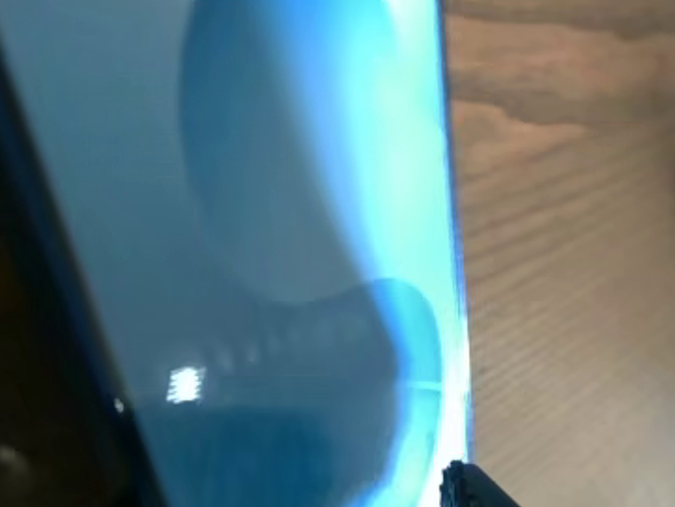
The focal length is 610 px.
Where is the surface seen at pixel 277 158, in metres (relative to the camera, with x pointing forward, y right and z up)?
(0.080, -0.008, 0.012)

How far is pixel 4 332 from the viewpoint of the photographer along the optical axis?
72mm

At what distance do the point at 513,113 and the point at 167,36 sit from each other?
83 millimetres

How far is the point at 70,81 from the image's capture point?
6.1cm

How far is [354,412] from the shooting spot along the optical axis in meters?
0.10

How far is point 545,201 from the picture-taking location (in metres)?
0.14

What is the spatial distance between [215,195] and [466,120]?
63 millimetres

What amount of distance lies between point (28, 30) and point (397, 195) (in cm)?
5.7

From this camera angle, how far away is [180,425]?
0.08 meters

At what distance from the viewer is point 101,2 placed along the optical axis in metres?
0.06

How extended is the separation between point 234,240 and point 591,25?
0.351 feet

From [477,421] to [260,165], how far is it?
0.10 m

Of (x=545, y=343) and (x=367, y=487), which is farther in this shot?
(x=545, y=343)

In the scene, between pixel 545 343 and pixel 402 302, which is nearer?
pixel 402 302

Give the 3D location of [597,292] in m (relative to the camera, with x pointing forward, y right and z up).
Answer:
(0.175, 0.074, -0.011)

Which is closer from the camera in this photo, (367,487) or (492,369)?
(367,487)

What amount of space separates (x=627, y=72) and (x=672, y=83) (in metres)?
0.03

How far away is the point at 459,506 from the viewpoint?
86mm

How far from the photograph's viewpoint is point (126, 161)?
0.07m

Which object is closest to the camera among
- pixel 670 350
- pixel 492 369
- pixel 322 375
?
pixel 322 375

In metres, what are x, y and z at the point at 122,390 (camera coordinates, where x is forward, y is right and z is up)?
(0.071, -0.026, -0.016)

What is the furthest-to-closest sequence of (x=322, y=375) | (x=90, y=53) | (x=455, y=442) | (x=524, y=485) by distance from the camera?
(x=524, y=485) → (x=455, y=442) → (x=322, y=375) → (x=90, y=53)

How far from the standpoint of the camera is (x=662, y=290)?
0.21 m
